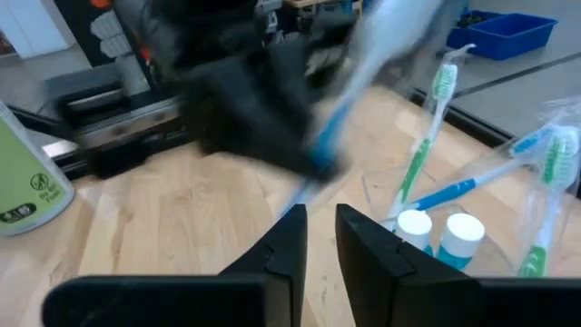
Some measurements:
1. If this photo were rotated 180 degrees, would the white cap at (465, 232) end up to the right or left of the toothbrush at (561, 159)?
right
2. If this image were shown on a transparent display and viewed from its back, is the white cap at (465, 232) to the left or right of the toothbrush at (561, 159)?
right
